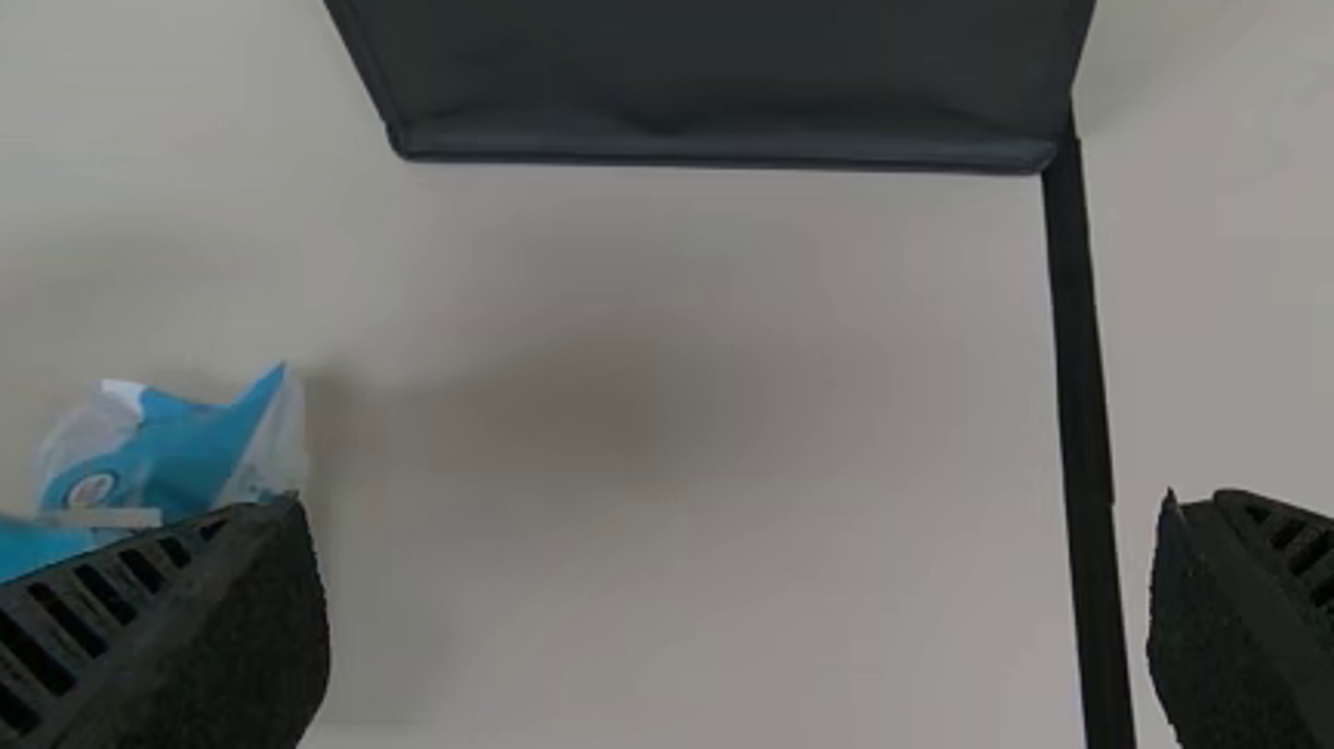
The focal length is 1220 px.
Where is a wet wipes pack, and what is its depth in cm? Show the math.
Position in the image: (140, 454)
Endpoints: (37, 462), (304, 437)
Size in the image = √((304 − 37)² + (462 − 437)²) = 268 px
Actual size ≈ 10.3 cm
Depth = focal length × actual size ÷ size in the image = 1220 × 10.3 ÷ 268 = 46.9 cm
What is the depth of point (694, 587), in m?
0.458
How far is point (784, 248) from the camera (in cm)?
52.2
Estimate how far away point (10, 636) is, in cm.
8.7
